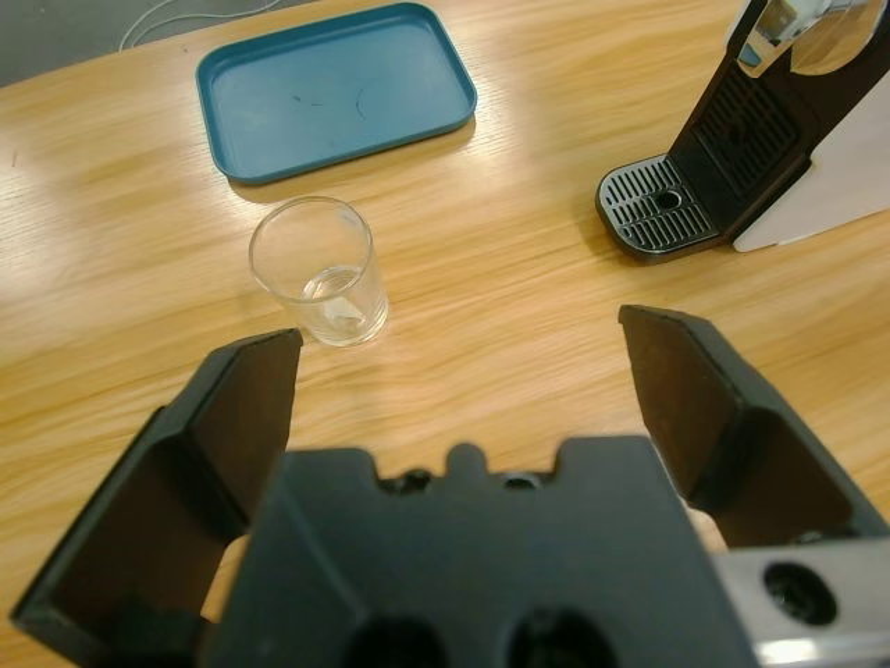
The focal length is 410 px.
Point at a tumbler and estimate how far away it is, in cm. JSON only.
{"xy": [319, 272], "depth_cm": 31.5}
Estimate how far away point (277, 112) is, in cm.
37.9
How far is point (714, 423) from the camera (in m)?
0.078
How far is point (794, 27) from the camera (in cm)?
19.1
